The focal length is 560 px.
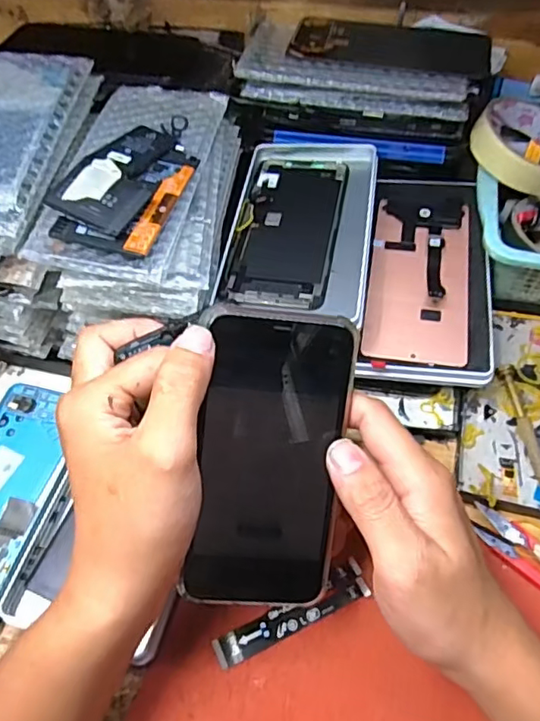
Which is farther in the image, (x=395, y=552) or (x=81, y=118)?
(x=81, y=118)

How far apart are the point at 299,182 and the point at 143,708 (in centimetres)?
37.0

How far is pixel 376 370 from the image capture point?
1.255 feet

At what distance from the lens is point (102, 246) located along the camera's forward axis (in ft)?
1.10

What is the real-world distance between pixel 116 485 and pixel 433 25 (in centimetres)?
42.5

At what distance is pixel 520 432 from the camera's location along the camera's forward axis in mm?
388

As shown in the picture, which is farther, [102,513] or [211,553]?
[211,553]

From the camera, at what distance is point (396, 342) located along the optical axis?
38.9 cm

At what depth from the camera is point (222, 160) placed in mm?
408

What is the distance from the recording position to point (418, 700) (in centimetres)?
30.1

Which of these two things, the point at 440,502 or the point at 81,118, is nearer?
the point at 440,502

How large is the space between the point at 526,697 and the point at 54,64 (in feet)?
1.56

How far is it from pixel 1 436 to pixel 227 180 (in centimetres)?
25.2

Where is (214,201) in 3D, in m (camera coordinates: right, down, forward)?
(-0.038, -0.109, 0.384)

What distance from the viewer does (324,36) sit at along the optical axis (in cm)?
43.0

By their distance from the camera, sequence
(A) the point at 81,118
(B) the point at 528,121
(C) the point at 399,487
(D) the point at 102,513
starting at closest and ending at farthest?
(D) the point at 102,513
(C) the point at 399,487
(A) the point at 81,118
(B) the point at 528,121

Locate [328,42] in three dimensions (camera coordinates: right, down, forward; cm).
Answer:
(4.5, -24.4, 42.8)

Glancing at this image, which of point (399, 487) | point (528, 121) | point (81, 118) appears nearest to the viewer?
point (399, 487)

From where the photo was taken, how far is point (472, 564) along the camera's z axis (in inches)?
9.70

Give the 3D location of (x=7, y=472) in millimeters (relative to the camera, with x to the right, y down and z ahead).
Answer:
(-188, 80, 399)

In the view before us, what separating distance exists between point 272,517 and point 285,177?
0.28 metres

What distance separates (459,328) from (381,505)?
0.611 feet

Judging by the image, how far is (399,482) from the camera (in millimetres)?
264
